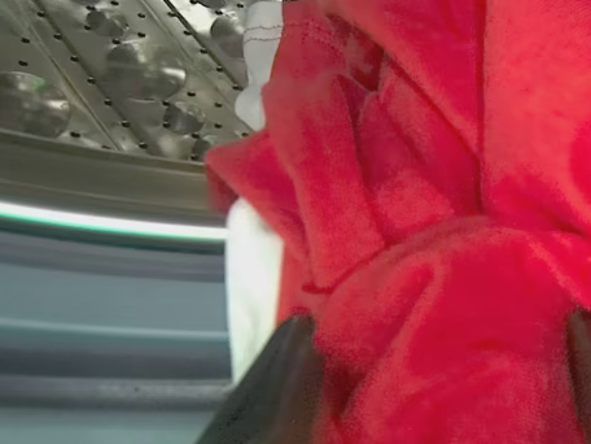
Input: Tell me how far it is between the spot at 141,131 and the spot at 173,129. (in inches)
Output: 0.4 in.
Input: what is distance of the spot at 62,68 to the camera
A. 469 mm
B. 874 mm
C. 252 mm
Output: C
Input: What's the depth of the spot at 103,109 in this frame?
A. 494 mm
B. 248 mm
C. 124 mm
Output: B
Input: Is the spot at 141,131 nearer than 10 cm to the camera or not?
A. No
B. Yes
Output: A
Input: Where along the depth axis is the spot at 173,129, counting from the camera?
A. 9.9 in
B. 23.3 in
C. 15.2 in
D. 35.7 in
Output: A
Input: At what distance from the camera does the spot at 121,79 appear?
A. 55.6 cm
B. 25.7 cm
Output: B
